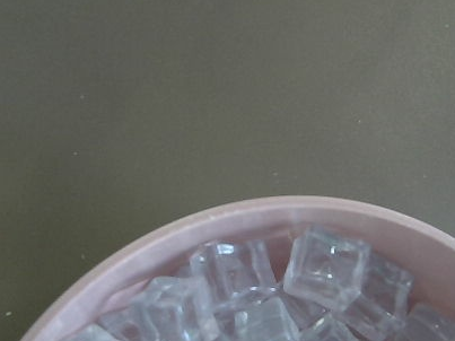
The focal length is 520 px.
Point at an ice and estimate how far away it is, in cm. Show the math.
Position in the image: (325, 270)
Opposite edges: (290, 255), (362, 281)
Size in pixels = sqrt((362 - 290)^2 + (281 - 255)^2) = 77 px
True size: about 2.8 cm
Depth = focal length * true size / size in pixels = 520 * 2.8 / 77 = 18.9 cm
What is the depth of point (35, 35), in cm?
24.9
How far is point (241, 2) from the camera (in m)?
0.27
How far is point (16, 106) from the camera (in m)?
0.24
